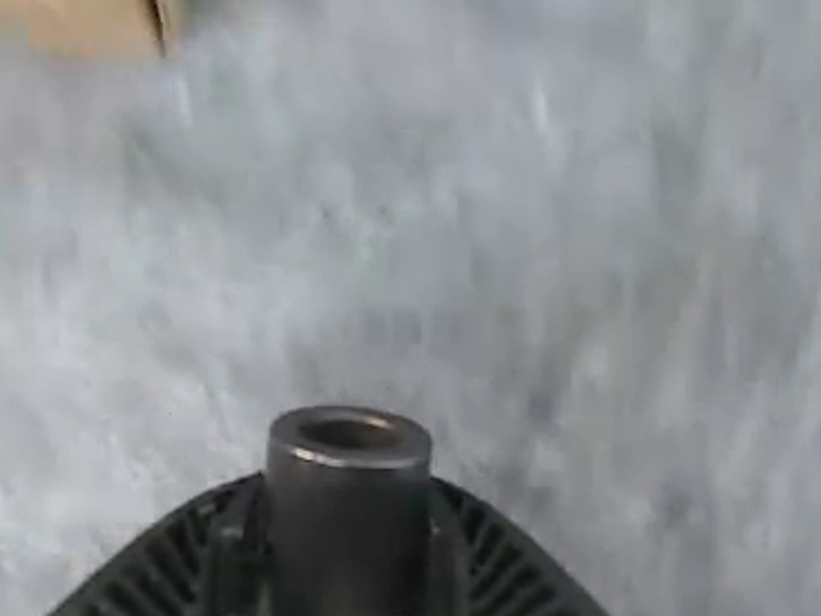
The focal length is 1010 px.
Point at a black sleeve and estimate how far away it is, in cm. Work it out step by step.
Position in the image: (340, 581)
Edges: (265, 573), (432, 578)
Size in the image = √((432 - 265)² + (578 - 573)²) = 167 px
Actual size ≈ 2.0 cm
Depth = focal length · actual size / size in the image = 1010 · 2.0 / 167 = 12.1 cm
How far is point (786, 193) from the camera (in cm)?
14.1
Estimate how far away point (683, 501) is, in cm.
14.2
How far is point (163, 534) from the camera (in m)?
0.112
